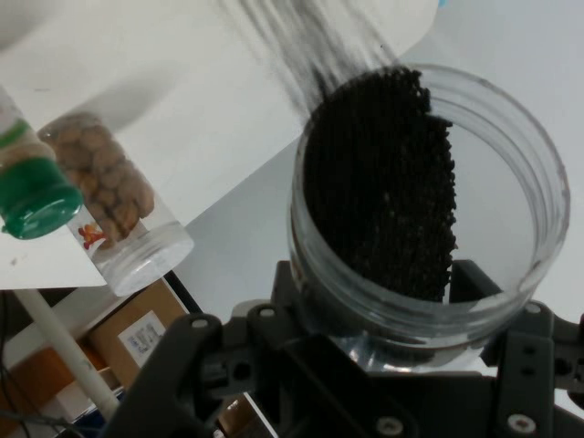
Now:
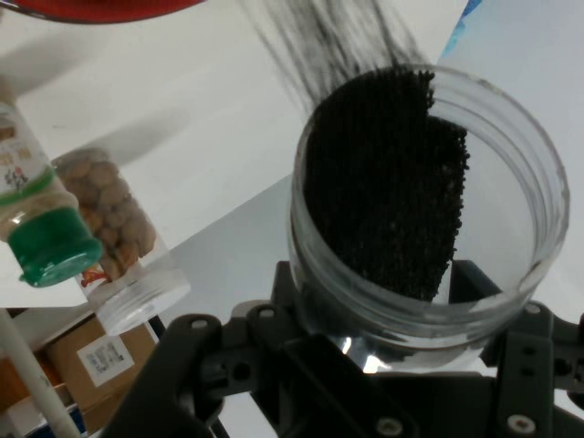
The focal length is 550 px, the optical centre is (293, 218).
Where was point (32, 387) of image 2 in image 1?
[76, 372]
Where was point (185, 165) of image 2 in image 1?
[184, 129]
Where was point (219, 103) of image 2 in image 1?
[206, 57]
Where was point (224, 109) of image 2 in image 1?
[212, 64]
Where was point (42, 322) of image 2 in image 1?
[80, 309]
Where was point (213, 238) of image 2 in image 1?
[235, 212]
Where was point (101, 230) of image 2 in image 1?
[98, 192]
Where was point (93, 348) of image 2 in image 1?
[133, 330]
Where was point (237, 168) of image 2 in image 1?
[241, 130]
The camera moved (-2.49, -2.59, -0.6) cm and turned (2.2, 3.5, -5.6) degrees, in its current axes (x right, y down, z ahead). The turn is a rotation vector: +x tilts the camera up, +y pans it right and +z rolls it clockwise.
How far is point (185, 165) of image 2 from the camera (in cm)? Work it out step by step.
In image 1: (184, 129)
Lens distortion: small
Corrected for the turn = (184, 129) rotated by (-2.2, -3.5, 5.6) degrees = (158, 138)
Disparity in x = 158 − 185 = -27 px
Pixels from centre = 158 − 293 = -135 px
Depth = (focal length × move right − pixels from centre × move ahead) ÷ disparity = (550 × (-2.49) − (-135) × (-0.6)) ÷ (-27) = (-1369.5 − 81) ÷ (-27) = -1450.5 ÷ (-27) = 53.7 cm
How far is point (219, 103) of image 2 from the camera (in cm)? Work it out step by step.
In image 1: (206, 57)
Lens distortion: small
Corrected for the turn = (206, 57) rotated by (-2.2, -3.5, 5.6) degrees = (188, 69)
Disparity in y = 69 − 103 = -34 px
Pixels from centre = 69 − 218 = -149 px
Depth = (focal length × move down − pixels from centre × move ahead) ÷ disparity = (550 × (-2.59) − (-149) × (-0.6)) ÷ (-34) = (-1424.5 − 89.4) ÷ (-34) = -1513.9 ÷ (-34) = 44.5 cm
